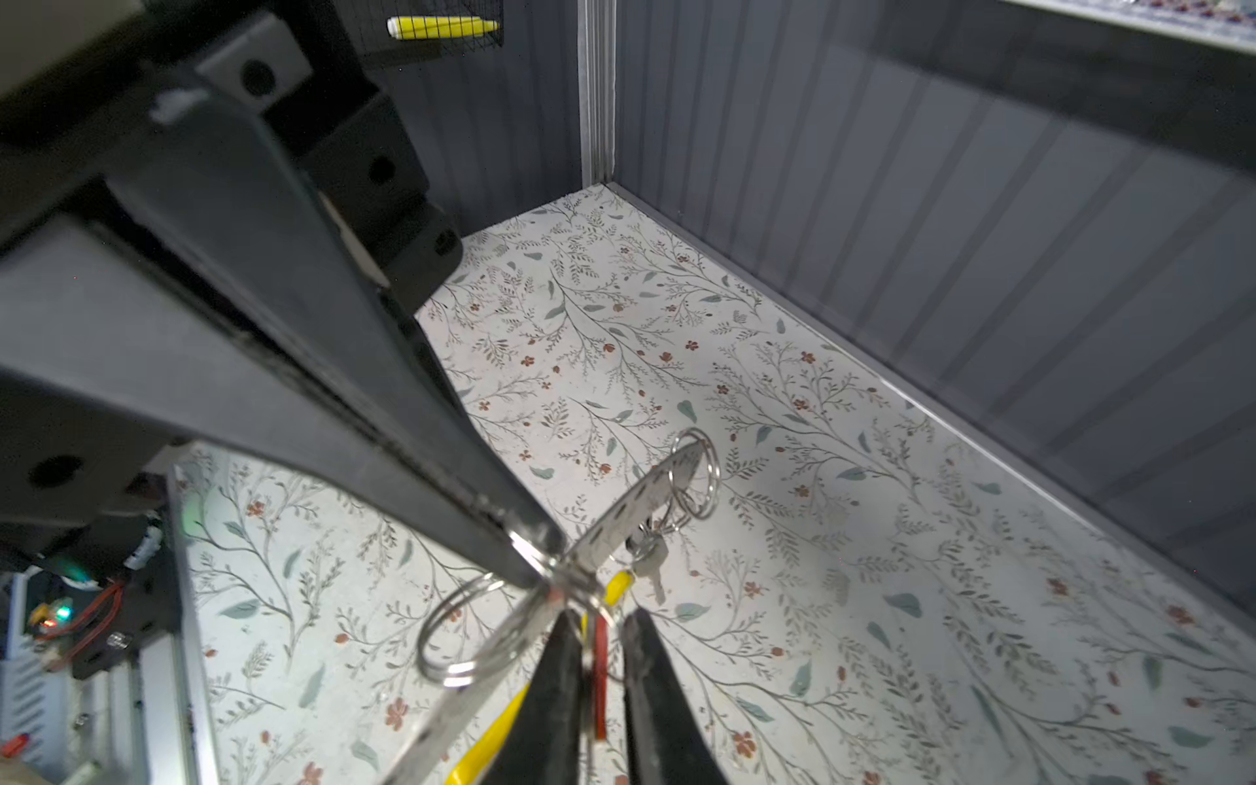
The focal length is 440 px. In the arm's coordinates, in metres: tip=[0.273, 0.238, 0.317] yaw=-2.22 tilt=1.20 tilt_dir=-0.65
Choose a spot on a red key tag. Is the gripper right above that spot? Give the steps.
Red key tag: pixel (599, 679)
Spot straight below the gripper: (599, 633)
Error right in the picture ≈ 0.000 m
Error up in the picture ≈ -0.009 m
Picture right, in the arm's axes = (cos(yaw), sin(yaw)) = (cos(-2.22), sin(-2.22)) = (-0.605, -0.797)
Picture up, in the arm's axes = (-sin(yaw), cos(yaw)) = (0.797, -0.605)
Move = error right × picture right + error up × picture up = 0.000 × (-0.605, -0.797) + (-0.009) × (0.797, -0.605) = (-0.007, 0.005) m
Target = tip + move = (0.273, 0.238) + (-0.007, 0.005) = (0.266, 0.243) m
Distance to move = √((-0.007)² + 0.005²) = 0.009 m
Lined up (within 0.02 m)? 0.009 < 0.02, so yes
